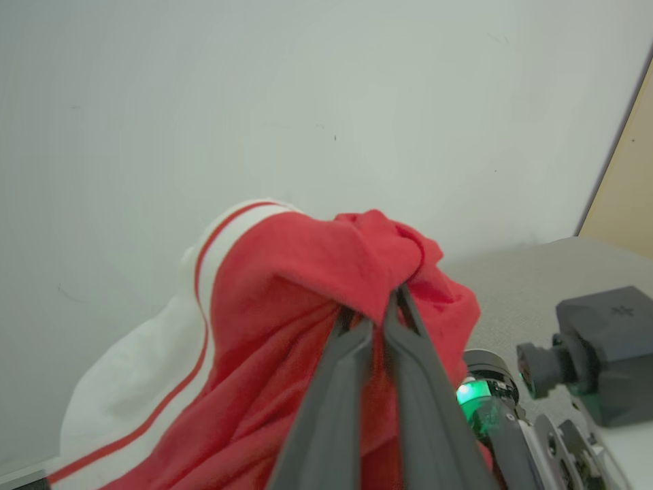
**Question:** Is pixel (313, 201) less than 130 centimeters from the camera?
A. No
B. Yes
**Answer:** B

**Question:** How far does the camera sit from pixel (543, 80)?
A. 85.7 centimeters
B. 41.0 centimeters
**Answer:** A

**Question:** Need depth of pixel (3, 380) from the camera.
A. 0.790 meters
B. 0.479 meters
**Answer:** B

